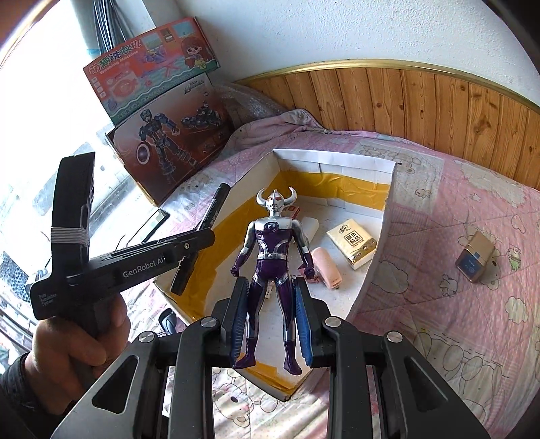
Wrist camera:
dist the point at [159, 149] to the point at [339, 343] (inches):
29.5
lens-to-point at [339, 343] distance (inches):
2.5
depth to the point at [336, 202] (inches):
14.8
